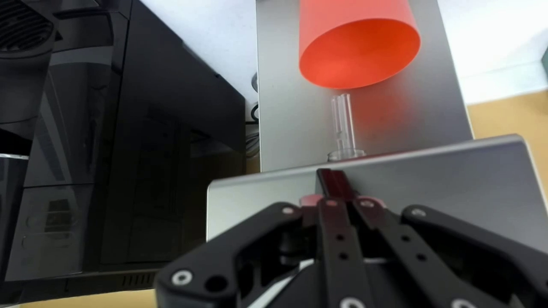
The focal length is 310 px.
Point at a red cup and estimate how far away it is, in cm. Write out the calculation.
Location: (358, 33)
Edge pixels: (299, 44), (420, 44)
Apparent size = 420 - 299 = 121 px
Physical size: about 8.4 cm
Distance = focal length * physical size / apparent size = 310 * 8.4 / 121 = 21.5 cm
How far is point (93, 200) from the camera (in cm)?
28.5
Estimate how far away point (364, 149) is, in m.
0.271
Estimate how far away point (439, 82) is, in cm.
25.9
